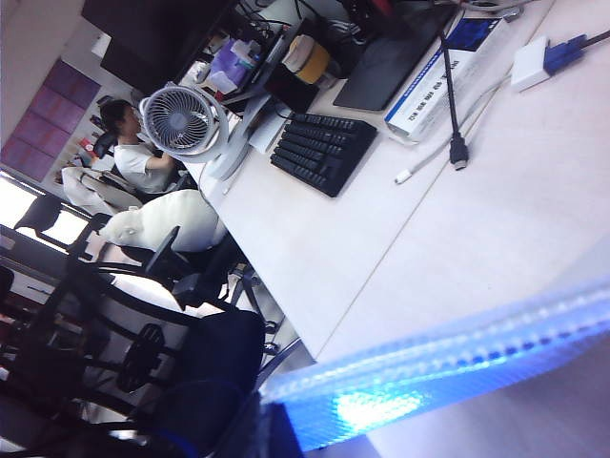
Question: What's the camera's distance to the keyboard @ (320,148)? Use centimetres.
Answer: 79.9 centimetres

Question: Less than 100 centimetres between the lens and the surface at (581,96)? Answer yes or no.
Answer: yes

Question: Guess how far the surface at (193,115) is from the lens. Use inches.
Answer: 50.9 inches

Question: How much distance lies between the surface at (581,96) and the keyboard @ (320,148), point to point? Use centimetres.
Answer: 44.6 centimetres

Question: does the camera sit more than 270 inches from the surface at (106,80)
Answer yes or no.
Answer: no

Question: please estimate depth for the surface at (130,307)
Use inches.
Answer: 70.3 inches

